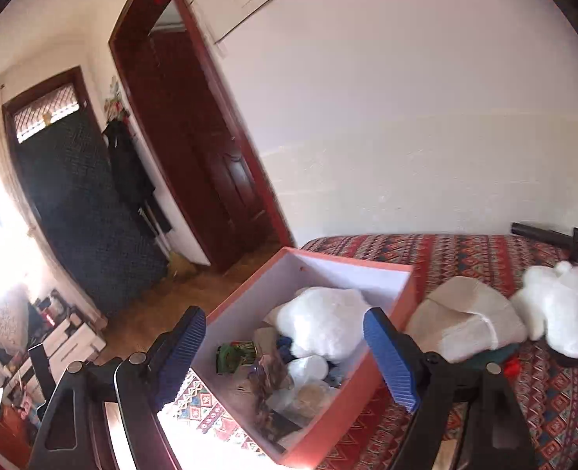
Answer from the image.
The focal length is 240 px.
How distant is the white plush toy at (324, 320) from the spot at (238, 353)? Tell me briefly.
About 170 mm apart.
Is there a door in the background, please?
Yes, there is.
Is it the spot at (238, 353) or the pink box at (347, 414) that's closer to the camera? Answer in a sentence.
That's the pink box.
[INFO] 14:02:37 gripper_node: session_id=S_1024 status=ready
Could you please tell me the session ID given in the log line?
The session ID is S_1024.
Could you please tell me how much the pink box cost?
I'm sorry, but the price of the box can't be told from a photo.
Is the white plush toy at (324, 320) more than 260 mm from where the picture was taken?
yes
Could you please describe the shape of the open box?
The open box is rectangular.
